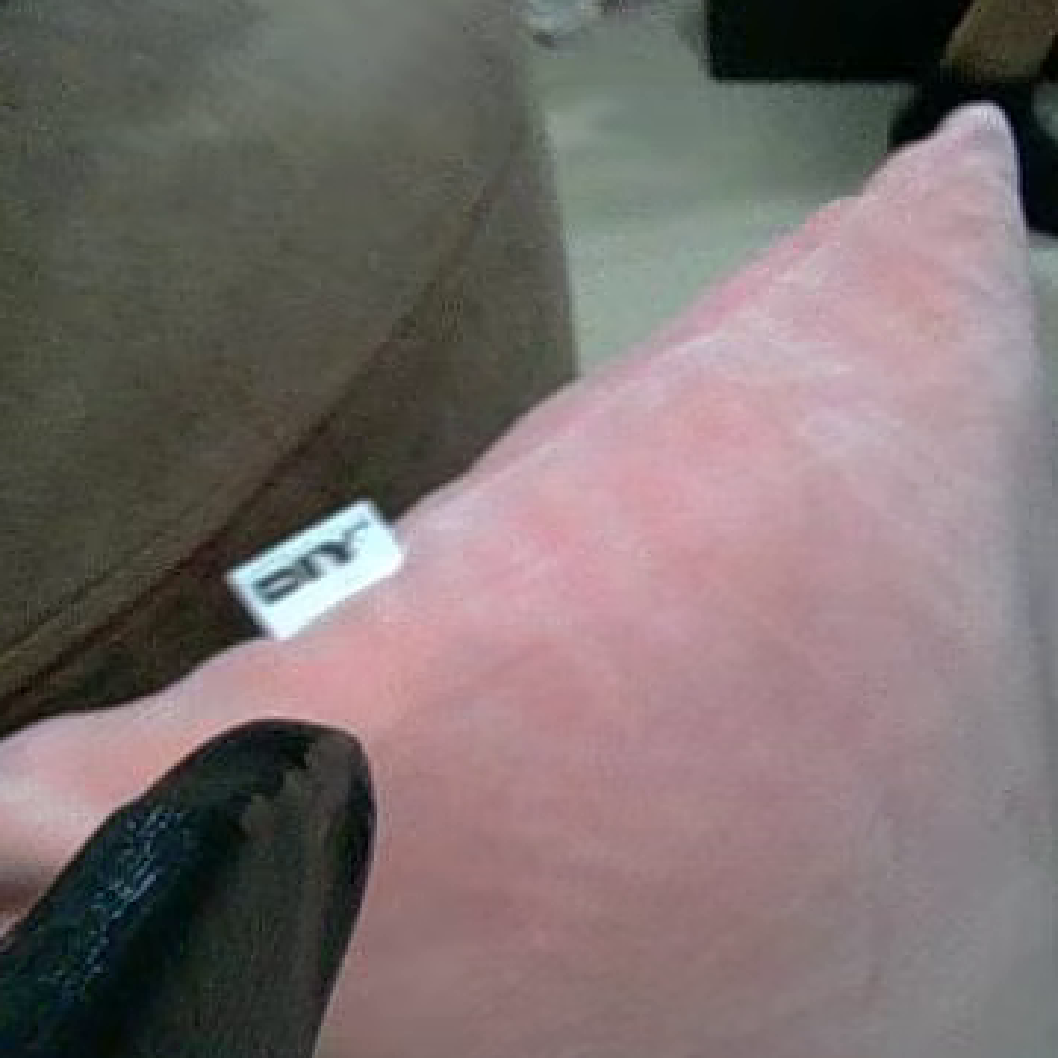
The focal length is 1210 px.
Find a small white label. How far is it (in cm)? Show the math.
Location: (319, 564)
Opposite edges: (246, 611), (392, 528)
Size in pixels = √((392 − 246)² + (611 − 528)²) = 168 px
Physical size ≈ 3.2 cm
Distance from the camera = focal length × physical size / size in pixels = 1210 × 3.2 / 168 = 23.0 cm
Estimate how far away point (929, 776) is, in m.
0.275
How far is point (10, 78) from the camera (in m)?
0.261
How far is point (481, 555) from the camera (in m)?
0.230
